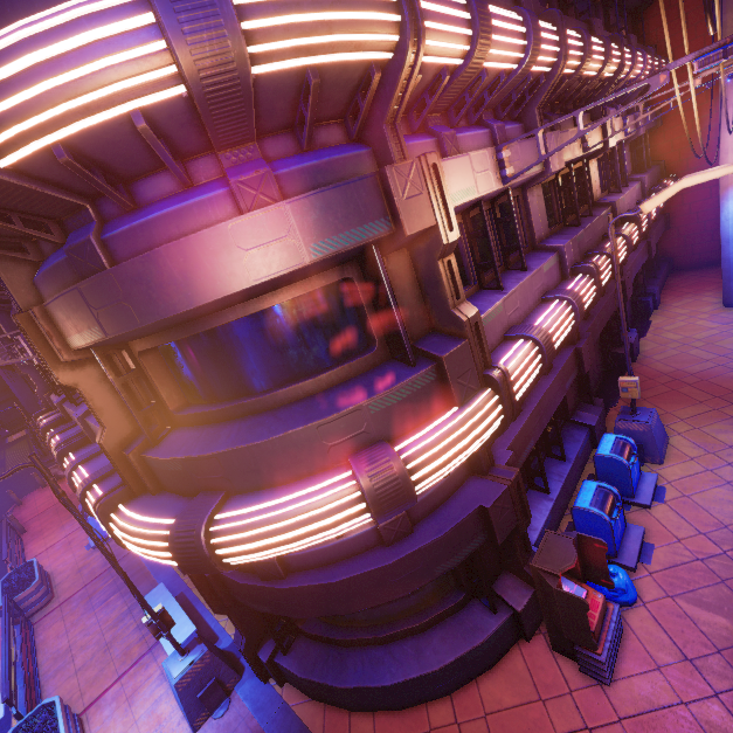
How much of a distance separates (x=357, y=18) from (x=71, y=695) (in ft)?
44.7

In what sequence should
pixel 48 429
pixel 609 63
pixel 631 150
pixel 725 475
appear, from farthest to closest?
pixel 631 150 > pixel 48 429 > pixel 609 63 > pixel 725 475

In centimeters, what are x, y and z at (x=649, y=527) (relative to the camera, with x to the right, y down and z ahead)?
(566, 323, 749)

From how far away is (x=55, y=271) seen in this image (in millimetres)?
4411

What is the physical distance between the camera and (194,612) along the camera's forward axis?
955 centimetres

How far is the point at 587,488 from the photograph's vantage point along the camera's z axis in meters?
7.43

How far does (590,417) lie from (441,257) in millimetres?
7715

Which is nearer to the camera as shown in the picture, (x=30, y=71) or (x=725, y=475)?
(x=30, y=71)

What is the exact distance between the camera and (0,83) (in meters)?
2.80

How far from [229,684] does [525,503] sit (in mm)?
6774

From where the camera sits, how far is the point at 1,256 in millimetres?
4809

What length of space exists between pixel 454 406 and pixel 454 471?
59.5 inches

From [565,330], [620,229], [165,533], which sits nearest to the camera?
[165,533]

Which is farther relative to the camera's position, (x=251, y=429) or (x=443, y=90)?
(x=443, y=90)

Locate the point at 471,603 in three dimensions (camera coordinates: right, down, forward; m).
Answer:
(1.83, 4.13, 6.53)

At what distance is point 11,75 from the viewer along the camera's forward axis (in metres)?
2.79

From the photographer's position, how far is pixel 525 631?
20.7ft

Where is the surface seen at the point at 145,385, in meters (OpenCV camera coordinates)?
(-3.16, 0.27, 5.35)

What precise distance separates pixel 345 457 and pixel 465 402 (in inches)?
68.7

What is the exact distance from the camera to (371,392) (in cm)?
458

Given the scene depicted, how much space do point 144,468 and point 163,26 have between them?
204 inches

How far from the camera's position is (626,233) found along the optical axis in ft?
34.0
